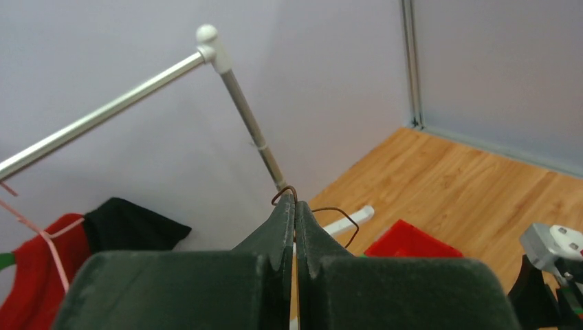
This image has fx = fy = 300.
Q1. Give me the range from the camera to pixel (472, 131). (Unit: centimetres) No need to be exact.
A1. The camera is 93 centimetres from pixel (472, 131).

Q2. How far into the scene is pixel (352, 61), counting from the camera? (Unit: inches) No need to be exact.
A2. It's 32 inches away.

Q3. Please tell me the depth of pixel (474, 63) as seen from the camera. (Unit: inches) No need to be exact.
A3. The camera is 32 inches from pixel (474, 63).

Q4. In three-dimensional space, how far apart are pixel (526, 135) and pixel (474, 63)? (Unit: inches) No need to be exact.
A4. Looks like 10 inches.

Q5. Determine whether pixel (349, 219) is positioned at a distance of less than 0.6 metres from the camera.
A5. No

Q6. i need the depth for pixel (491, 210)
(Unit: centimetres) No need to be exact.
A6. The depth is 69 centimetres.

